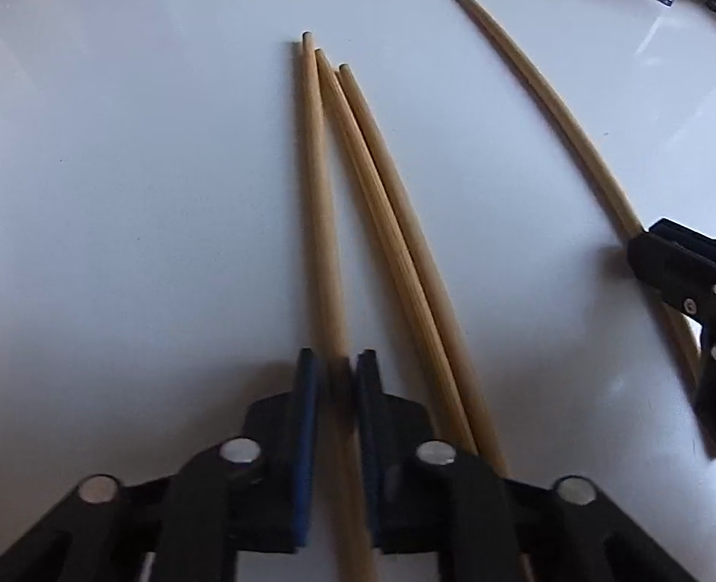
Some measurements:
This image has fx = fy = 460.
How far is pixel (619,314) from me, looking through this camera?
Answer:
It's 14.2 centimetres away.
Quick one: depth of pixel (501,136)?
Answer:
Roughly 16.2 centimetres.
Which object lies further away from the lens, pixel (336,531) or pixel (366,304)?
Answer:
It's pixel (366,304).
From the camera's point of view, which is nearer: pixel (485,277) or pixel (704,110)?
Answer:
Pixel (485,277) is closer to the camera.
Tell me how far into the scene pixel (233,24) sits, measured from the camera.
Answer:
Roughly 17.3 centimetres.
